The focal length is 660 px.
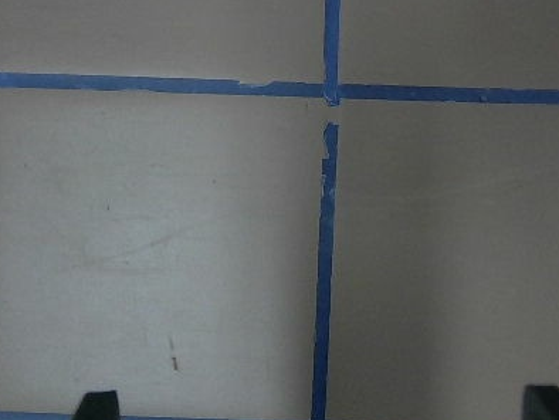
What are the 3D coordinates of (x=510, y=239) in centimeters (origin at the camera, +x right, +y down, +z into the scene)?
(16.0, 2.0, 46.2)

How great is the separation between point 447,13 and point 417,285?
188 mm

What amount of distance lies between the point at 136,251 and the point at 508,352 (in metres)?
0.270

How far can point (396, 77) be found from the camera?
444 millimetres

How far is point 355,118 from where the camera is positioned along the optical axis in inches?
17.62

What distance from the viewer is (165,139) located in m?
0.448

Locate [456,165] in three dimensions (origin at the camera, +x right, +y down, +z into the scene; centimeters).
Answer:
(12.1, -3.1, 45.3)

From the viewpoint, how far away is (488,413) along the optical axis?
1.574 feet

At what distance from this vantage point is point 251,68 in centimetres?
44.1

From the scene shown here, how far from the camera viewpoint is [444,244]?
462 mm

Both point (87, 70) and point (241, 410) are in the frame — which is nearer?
point (87, 70)

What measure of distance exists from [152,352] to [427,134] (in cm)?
24.5

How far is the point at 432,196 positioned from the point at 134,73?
0.221 m

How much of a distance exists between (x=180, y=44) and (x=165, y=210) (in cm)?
11.4

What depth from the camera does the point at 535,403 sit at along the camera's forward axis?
0.468 feet

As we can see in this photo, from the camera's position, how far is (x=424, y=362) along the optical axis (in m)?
0.474

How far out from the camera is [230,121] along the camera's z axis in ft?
1.464

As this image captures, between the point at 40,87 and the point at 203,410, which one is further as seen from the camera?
the point at 203,410

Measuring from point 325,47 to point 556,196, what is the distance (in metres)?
0.190

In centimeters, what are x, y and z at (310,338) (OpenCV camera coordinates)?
(2.1, 9.0, 47.0)

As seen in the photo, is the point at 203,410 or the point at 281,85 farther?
the point at 203,410
